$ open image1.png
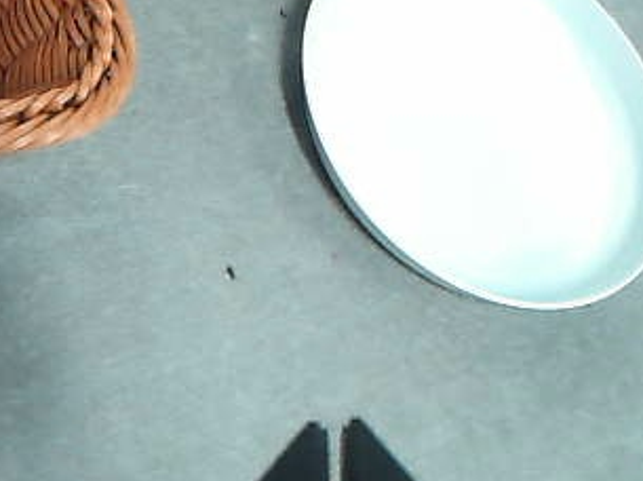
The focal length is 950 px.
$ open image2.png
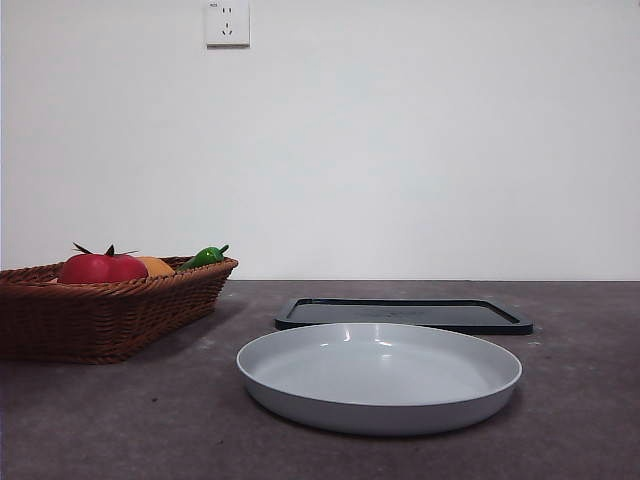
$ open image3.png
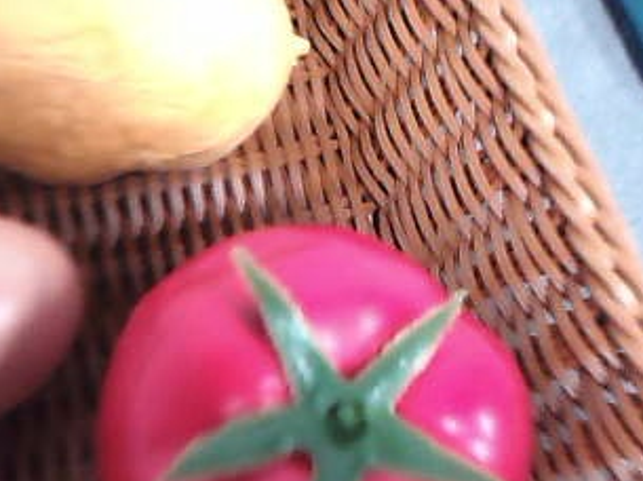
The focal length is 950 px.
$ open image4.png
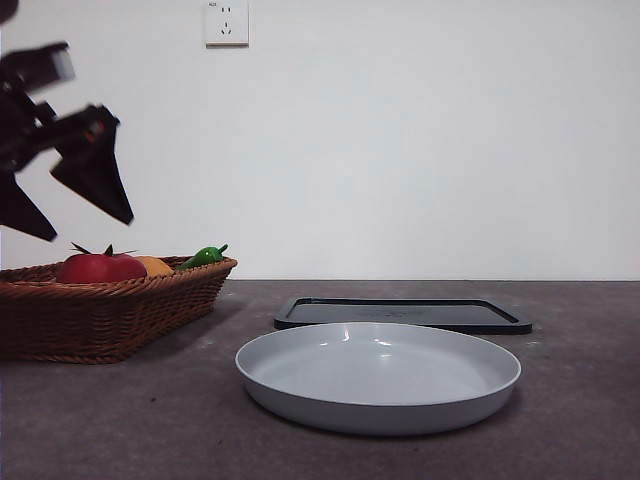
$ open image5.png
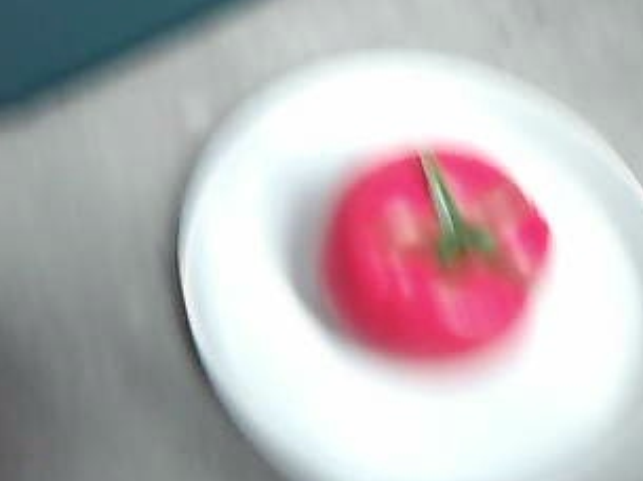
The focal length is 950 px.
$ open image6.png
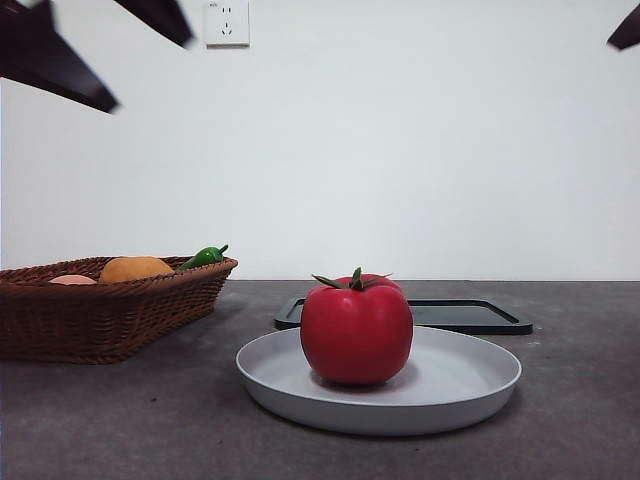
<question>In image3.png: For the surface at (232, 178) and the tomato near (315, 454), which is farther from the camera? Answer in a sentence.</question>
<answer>Of the surface at (232, 178) and the tomato near (315, 454), the one sitting further away is the surface at (232, 178).</answer>
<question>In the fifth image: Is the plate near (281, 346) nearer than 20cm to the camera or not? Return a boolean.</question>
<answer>false</answer>
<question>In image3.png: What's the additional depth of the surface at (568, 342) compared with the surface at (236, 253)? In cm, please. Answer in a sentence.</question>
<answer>How much farther the surface at (568, 342) is than the surface at (236, 253) from the camera: 2.9cm.</answer>
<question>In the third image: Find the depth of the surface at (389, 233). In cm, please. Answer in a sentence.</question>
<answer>The surface at (389, 233) appears at a camera distance of 24.4cm.</answer>
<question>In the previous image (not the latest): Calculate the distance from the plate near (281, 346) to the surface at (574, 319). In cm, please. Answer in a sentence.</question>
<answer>The distance of the plate near (281, 346) from the surface at (574, 319) is about 11.4cm.</answer>
